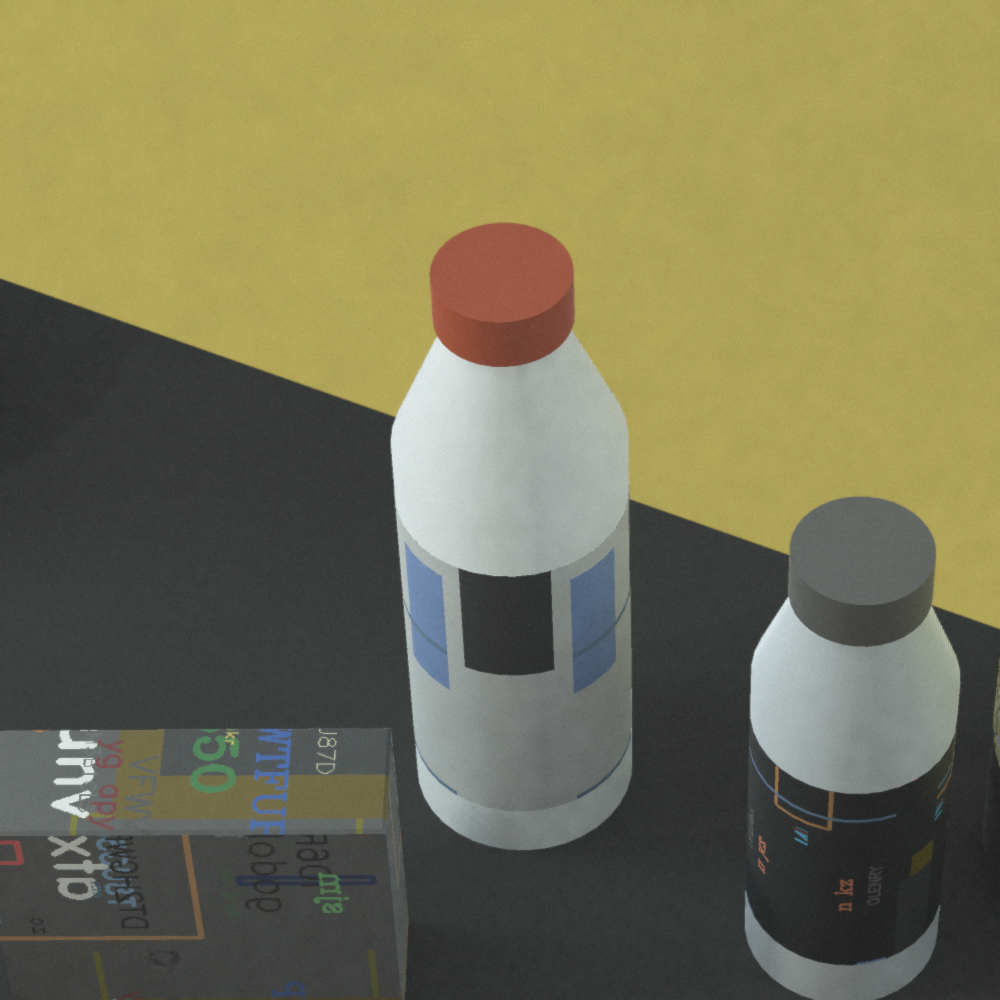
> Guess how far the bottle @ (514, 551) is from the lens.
roughly 77.7 centimeters
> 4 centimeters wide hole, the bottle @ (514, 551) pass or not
no
